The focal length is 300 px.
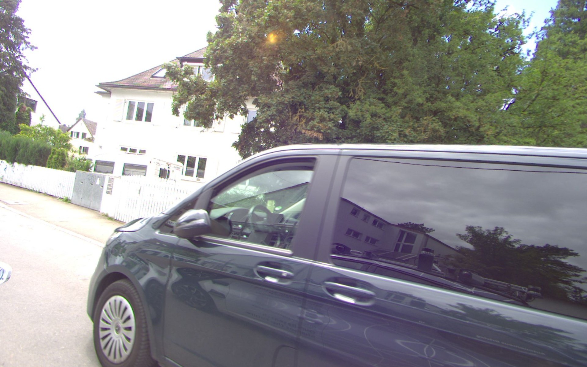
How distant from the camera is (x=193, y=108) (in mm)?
7296

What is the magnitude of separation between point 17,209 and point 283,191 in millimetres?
9731

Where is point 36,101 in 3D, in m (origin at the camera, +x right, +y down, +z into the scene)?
(-38.14, -12.76, 44.58)

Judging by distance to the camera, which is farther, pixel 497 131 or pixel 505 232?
pixel 497 131

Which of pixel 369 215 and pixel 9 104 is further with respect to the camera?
pixel 9 104

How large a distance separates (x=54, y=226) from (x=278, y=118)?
6025mm

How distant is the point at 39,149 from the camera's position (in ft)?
42.5

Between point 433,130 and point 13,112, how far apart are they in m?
34.4

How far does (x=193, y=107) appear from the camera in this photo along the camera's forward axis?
730 cm

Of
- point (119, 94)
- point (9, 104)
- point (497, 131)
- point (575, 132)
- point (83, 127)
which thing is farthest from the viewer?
point (83, 127)

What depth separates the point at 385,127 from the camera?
5759mm

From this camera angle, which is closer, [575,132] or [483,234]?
[483,234]

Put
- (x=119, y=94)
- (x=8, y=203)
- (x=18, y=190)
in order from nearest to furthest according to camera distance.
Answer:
(x=8, y=203)
(x=18, y=190)
(x=119, y=94)

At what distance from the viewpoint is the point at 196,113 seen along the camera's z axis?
7.18 metres

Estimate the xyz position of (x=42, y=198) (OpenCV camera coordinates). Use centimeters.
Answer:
(-954, 23, 1143)

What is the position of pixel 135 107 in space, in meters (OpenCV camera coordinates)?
(-10.20, -5.21, 19.33)

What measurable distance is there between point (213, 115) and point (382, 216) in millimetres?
7441

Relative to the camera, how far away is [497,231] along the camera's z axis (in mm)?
1334

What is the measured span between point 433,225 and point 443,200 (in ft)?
0.47

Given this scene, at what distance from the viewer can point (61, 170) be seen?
12.3 metres

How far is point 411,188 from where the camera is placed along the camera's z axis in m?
1.34

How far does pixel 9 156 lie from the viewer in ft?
46.3

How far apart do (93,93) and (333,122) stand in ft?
71.7
